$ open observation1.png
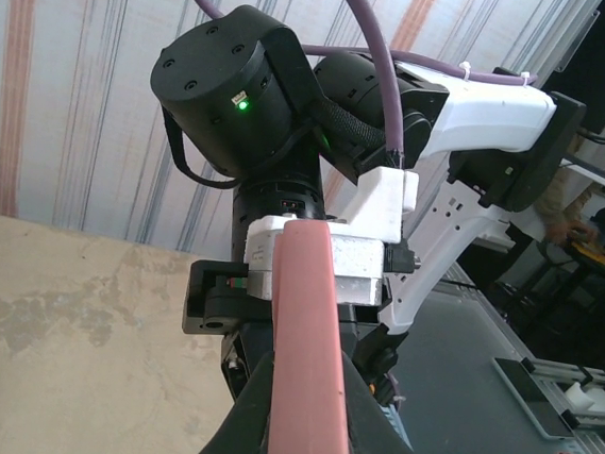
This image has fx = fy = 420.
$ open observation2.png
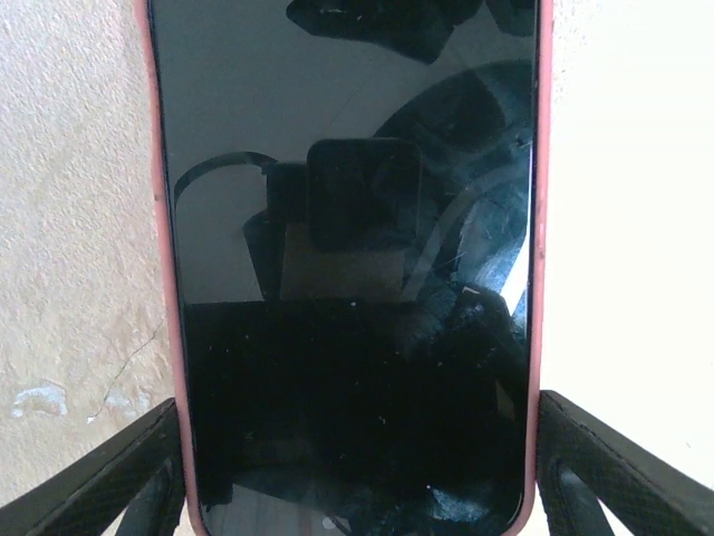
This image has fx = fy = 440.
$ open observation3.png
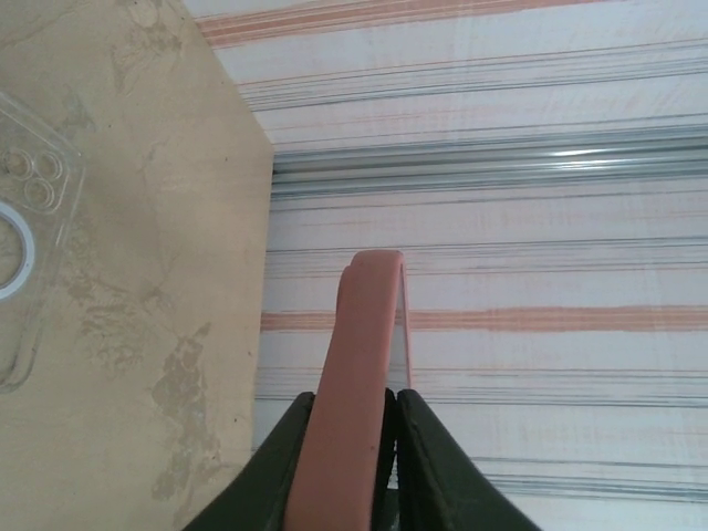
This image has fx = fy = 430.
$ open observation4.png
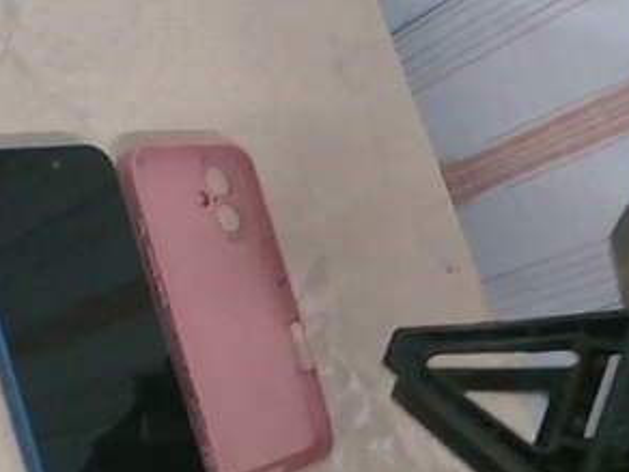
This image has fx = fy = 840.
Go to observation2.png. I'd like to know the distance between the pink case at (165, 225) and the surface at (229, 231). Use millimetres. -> Roughly 12 mm.
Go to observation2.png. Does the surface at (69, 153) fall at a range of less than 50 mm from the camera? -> Nope.
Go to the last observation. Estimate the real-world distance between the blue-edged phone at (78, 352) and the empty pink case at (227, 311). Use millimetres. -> Roughly 89 mm.
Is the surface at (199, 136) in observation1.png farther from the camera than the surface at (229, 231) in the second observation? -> Yep.
